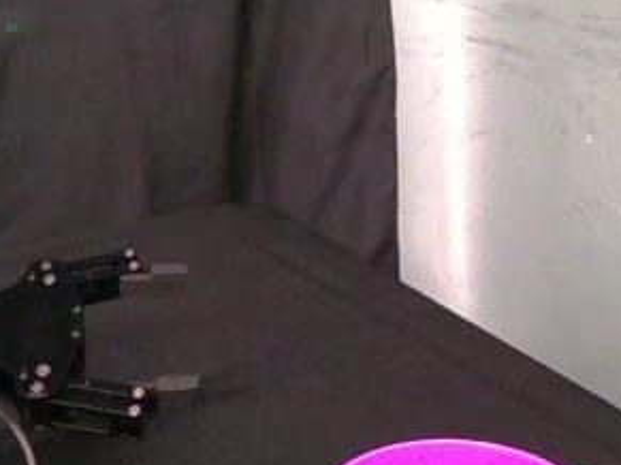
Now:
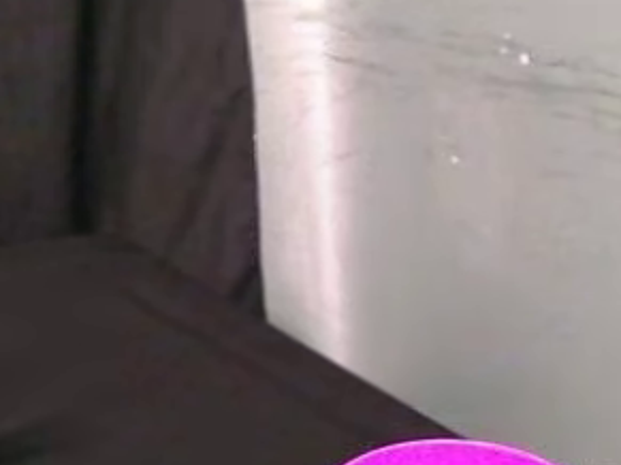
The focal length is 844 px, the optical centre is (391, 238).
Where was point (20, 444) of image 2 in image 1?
[208, 388]
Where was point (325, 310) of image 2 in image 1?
[453, 280]
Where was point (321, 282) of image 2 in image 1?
[449, 255]
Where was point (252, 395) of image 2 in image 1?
[409, 355]
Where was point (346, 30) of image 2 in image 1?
[484, 13]
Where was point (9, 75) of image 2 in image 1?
[178, 56]
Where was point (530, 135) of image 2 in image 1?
out of view
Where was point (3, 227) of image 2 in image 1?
[168, 195]
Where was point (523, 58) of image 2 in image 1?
out of view
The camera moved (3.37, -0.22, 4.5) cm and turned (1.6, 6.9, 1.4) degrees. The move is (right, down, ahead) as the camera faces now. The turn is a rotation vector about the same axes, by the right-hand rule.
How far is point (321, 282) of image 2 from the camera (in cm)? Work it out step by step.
Match in image 1: (449, 255)
Lens distortion: small
Without the rotation = (449, 255) rotated by (-1.6, -6.9, -1.4) degrees = (348, 278)
Parallax in x = 348 - 321 = 27 px
Pixels from centre = 348 - 391 = -43 px
Depth = (focal length × move right - pixels from centre × move ahead) / parallax = (844 × 3.37 - (-43) × 4.5) / 27 = (2844.28 - (-193.5)) / 27 = 3037.78 / 27 = 112.5 cm
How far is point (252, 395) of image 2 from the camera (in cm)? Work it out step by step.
Match in image 1: (409, 355)
Lens distortion: small
Without the rotation = (409, 355) rotated by (-1.6, -6.9, -1.4) degrees = (310, 381)
Parallax in x = 310 - 252 = 58 px
Pixels from centre = 310 - 391 = -81 px
Depth = (focal length × move right - pixels from centre × move ahead) / parallax = (844 × 3.37 - (-81) × 4.5) / 58 = (2844.28 - (-364.5)) / 58 = 3208.78 / 58 = 55.3 cm
